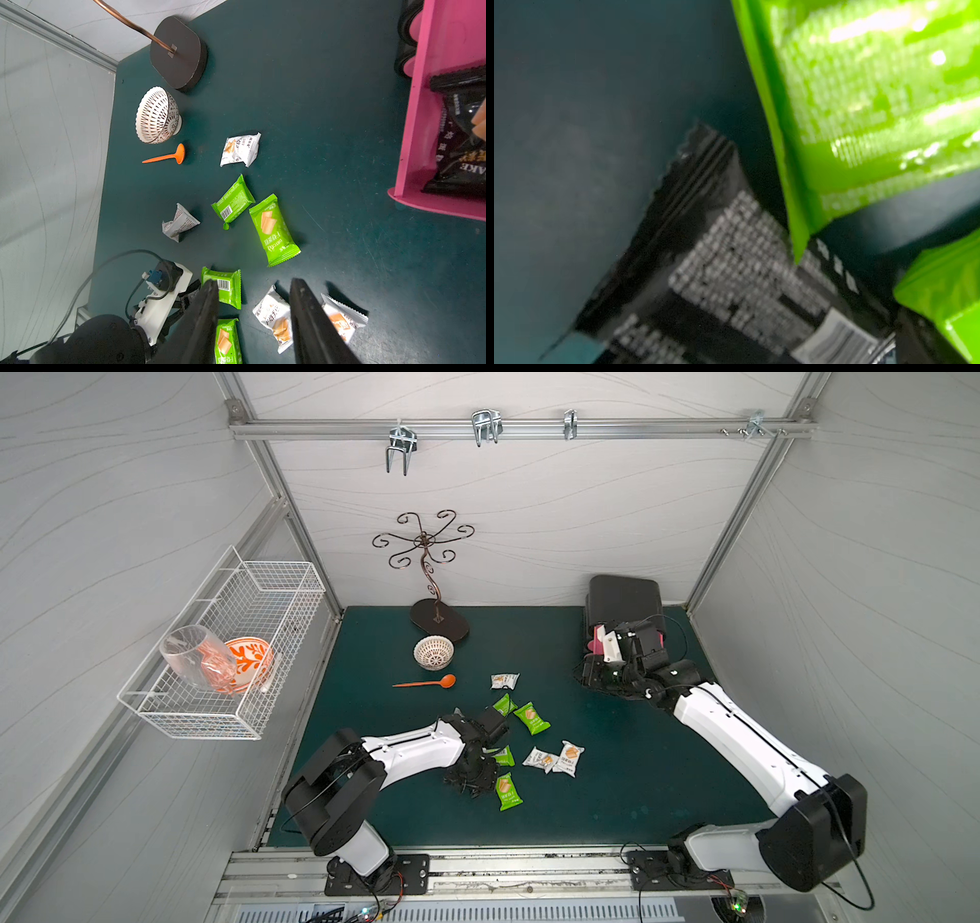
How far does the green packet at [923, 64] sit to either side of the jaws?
right 23 millimetres
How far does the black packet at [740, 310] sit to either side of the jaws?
left 9 millimetres
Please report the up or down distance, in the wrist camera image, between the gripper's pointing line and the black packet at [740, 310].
up 26 millimetres
